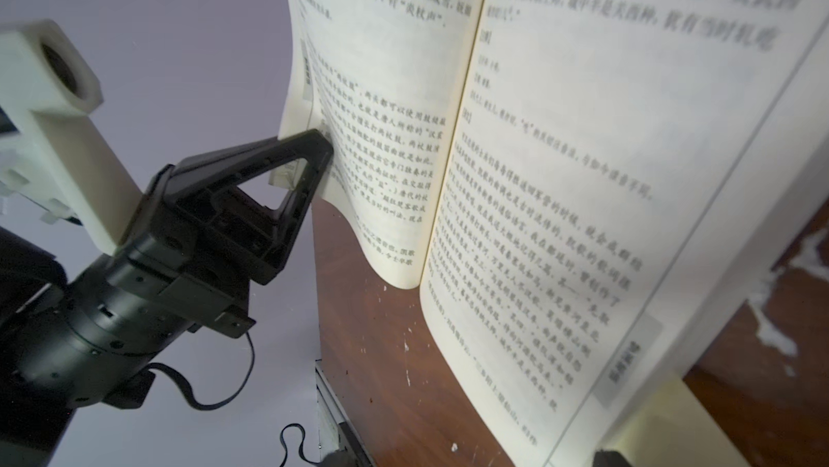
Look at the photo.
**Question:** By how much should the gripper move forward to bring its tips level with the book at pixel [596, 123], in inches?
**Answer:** 1.5

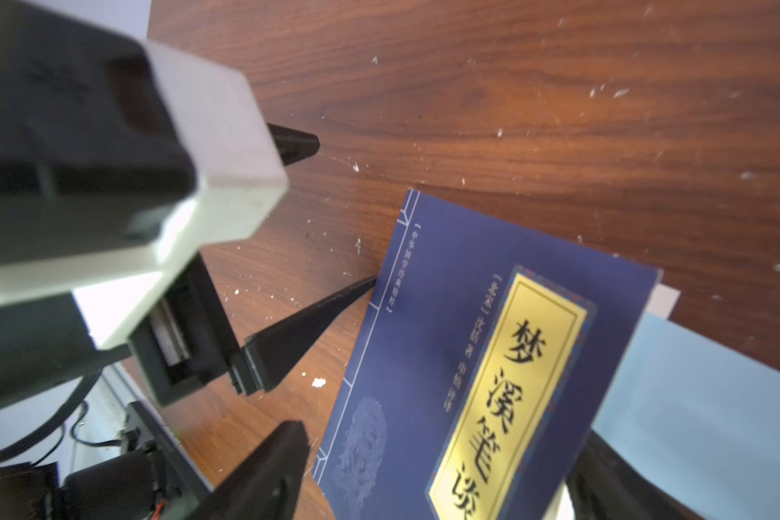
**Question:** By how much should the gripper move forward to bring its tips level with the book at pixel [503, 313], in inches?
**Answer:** 1.3

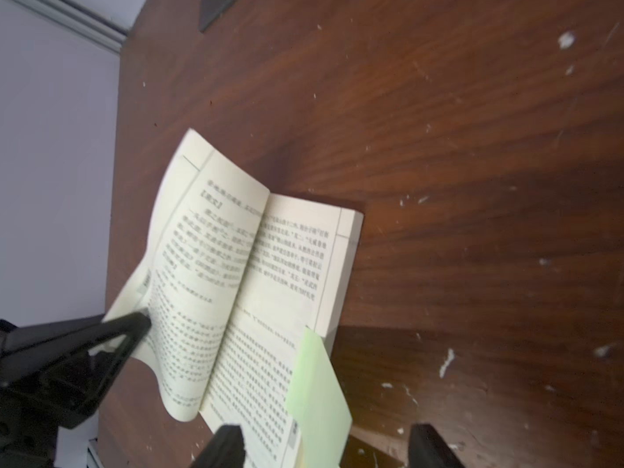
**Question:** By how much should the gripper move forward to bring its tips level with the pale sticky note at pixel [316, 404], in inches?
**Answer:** 2.2

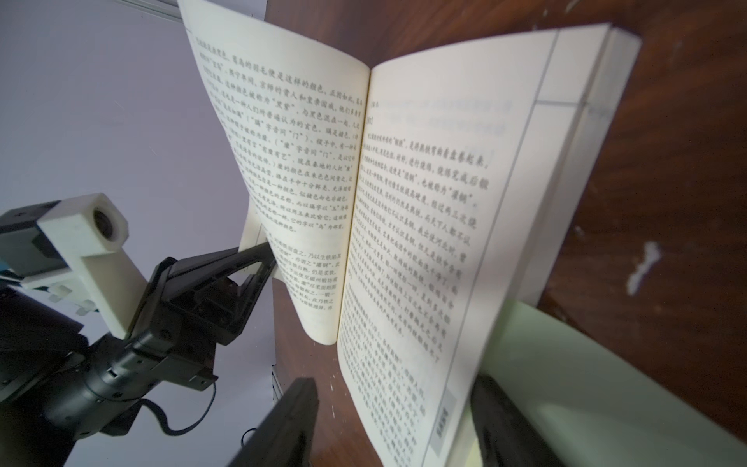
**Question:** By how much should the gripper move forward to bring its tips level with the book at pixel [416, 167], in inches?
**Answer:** 2.3

